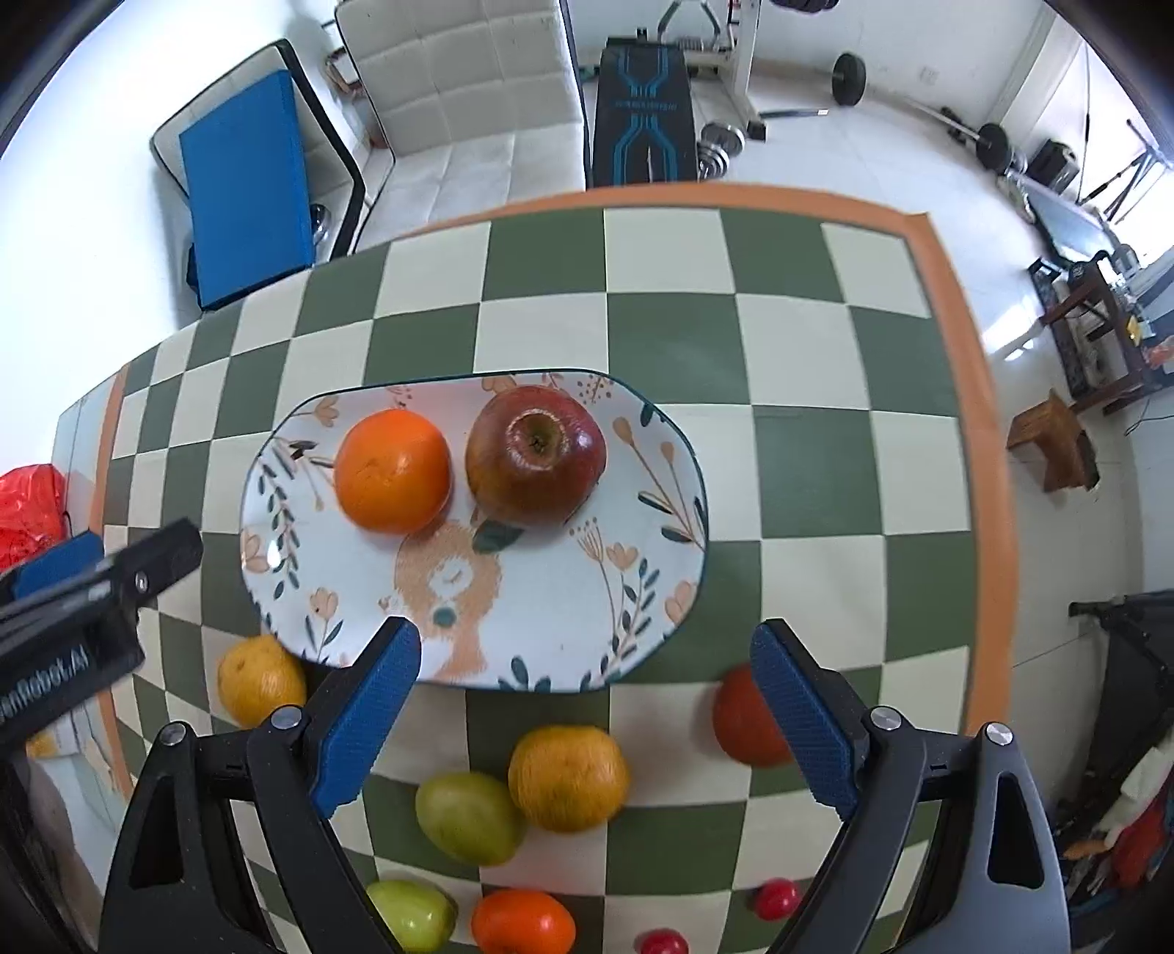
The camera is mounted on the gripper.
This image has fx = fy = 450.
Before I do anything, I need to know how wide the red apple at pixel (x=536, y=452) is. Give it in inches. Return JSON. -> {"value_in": 2.4}
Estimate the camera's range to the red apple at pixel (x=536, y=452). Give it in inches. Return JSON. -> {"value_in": 7.2}
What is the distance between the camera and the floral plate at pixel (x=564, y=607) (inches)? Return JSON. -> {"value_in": 8.9}
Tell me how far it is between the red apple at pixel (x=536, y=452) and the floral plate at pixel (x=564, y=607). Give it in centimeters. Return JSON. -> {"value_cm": 8.6}
